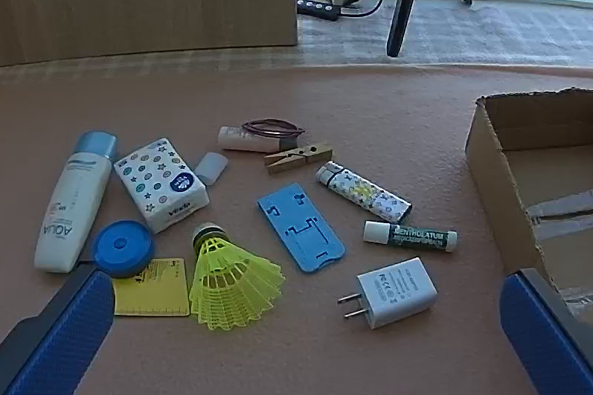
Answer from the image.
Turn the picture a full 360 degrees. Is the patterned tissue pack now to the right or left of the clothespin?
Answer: left
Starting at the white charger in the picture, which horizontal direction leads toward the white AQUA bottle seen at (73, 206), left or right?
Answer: left
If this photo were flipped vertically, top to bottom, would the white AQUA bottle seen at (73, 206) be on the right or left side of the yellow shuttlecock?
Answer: left
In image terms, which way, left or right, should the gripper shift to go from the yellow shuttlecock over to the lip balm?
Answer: right
